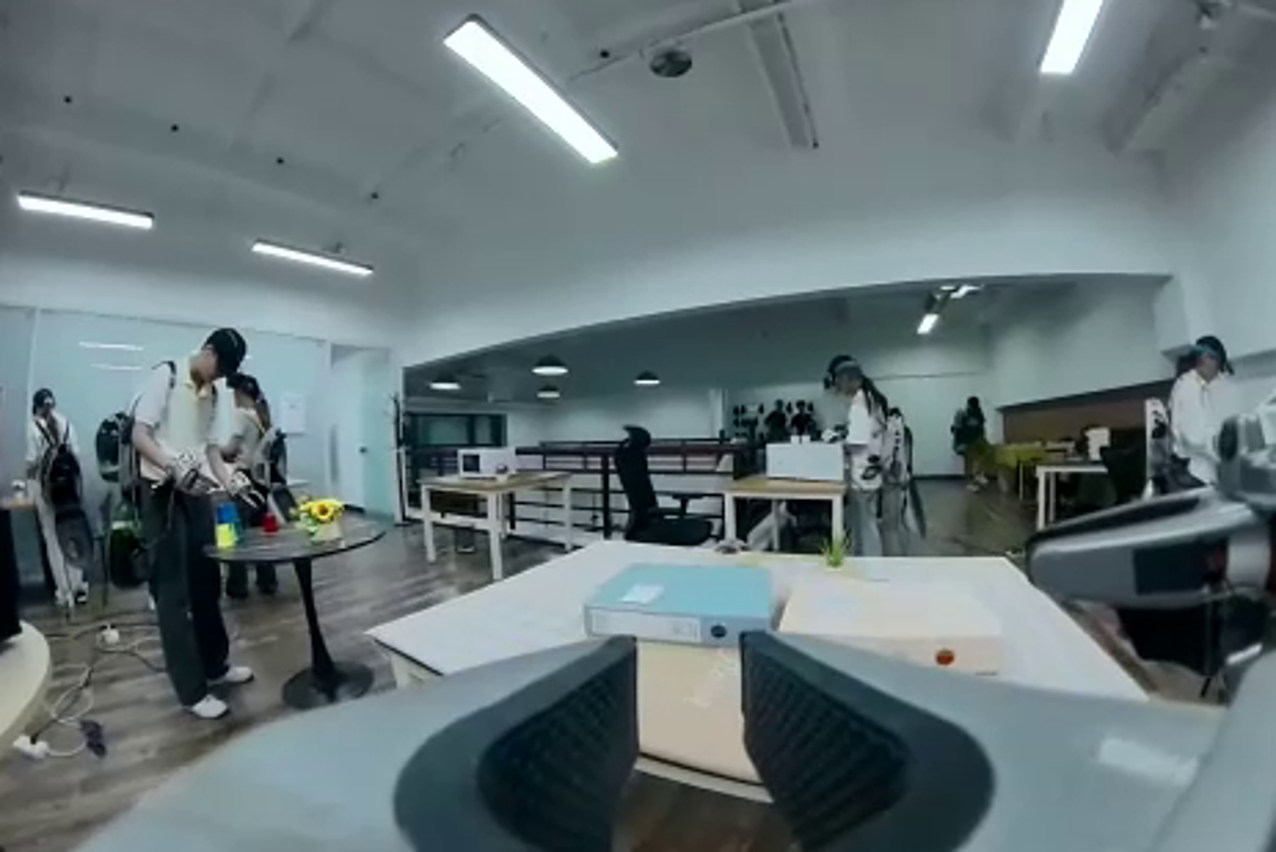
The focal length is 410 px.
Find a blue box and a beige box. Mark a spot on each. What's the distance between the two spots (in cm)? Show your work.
Blue box: at (684, 602), depth ≈ 67.7 cm
Beige box: at (905, 613), depth ≈ 55.5 cm
Difference in the image plane ≈ 33.3 cm
Depth difference = 67.7 − 55.5 = 12.2 cm
Straight-line distance = √(difference in the image plane² + depth difference²) = √(33.3² + 12.2²) = 35.5 cm
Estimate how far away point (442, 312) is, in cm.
467.1
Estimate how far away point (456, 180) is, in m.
3.48
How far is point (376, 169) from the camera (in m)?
3.08
